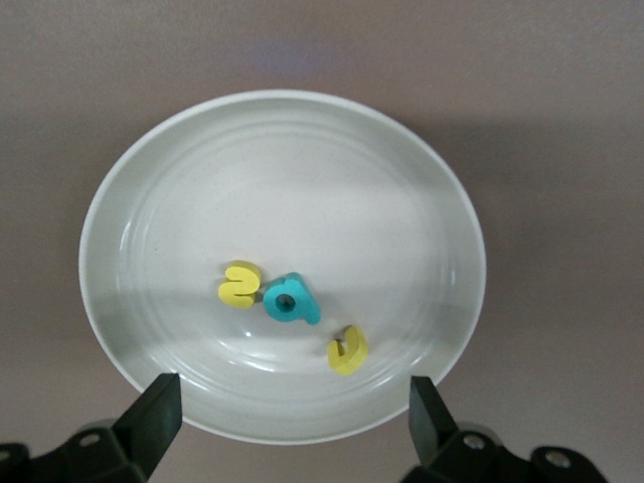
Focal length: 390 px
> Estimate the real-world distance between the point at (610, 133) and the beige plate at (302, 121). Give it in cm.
15.6 cm or so.
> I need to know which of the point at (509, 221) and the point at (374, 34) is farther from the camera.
The more distant is the point at (509, 221).
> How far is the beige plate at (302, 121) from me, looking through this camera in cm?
Its depth is about 17.3 cm.
